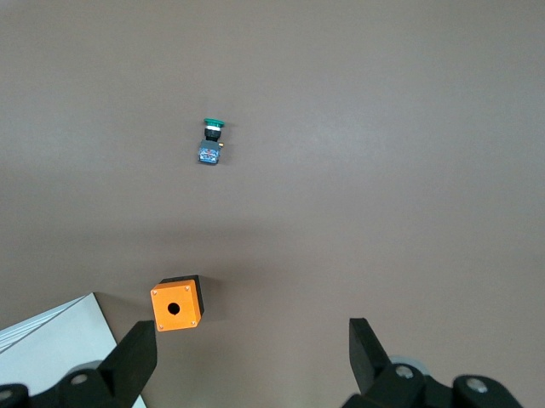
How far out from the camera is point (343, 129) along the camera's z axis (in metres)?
0.611

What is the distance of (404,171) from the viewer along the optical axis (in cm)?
61.7

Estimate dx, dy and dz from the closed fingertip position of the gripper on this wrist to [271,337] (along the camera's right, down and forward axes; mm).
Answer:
(4, 205, 491)

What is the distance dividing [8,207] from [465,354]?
3.097 ft

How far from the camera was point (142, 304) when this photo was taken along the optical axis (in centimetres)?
65.1

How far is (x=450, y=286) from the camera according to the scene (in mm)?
639

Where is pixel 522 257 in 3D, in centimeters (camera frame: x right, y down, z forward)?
(47.9, 10.2, 63.1)

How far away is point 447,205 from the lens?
0.623 metres

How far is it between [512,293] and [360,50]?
1.811 ft

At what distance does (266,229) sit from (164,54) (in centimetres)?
37.5

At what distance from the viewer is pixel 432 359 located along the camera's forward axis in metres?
0.655

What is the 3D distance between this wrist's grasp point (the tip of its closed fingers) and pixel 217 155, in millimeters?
467

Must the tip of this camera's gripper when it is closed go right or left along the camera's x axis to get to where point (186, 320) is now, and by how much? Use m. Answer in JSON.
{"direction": "left", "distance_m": 0.147}

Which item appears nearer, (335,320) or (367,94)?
(367,94)

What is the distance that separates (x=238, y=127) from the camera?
613mm

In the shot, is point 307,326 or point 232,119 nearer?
point 232,119

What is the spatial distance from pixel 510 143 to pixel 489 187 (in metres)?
0.090

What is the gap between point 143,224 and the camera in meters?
0.635

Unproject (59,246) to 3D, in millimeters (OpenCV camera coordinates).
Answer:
(-423, 82, 641)

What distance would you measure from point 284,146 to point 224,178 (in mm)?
129

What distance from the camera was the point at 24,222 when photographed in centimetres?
63.6

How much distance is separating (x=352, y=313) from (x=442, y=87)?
45.8 cm

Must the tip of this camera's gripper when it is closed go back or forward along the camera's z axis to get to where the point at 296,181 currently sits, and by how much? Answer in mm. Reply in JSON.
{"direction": "forward", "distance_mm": 458}

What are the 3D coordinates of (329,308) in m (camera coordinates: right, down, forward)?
(0.109, 0.204, 0.647)

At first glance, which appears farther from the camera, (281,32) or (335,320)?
(335,320)
